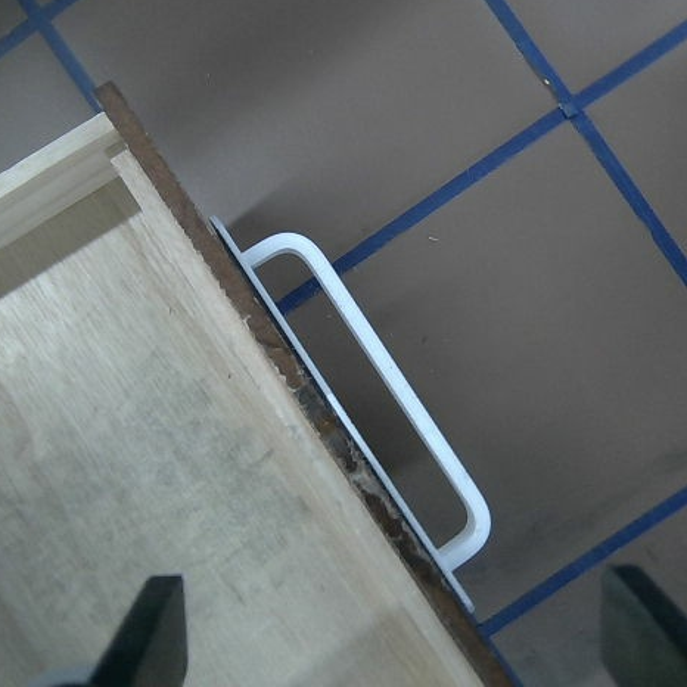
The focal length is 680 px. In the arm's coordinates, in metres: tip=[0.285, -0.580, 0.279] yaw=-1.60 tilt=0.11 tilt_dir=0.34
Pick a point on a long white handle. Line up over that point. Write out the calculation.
Long white handle: at (468, 543)
Going straight down, the gripper lands at: (380, 482)
Gap right in the picture ≈ 0.038 m
Gap up in the picture ≈ -0.034 m
Picture right, in the arm's axes = (cos(yaw), sin(yaw)) = (cos(-1.60), sin(-1.60)) = (-0.029, -1.000)
Picture up, in the arm's axes = (-sin(yaw), cos(yaw)) = (1.000, -0.029)
Move = gap right × picture right + gap up × picture up = 0.038 × (-0.029, -1.000) + (-0.034) × (1.000, -0.029) = (-0.035, -0.037) m
Target = tip + move = (0.285, -0.580) + (-0.035, -0.037) = (0.250, -0.617) m
Length of the move = √((-0.035)² + (-0.037)²) = 0.051 m
Already lined up (within 0.02 m)? 0.051 ≥ 0.02, so no
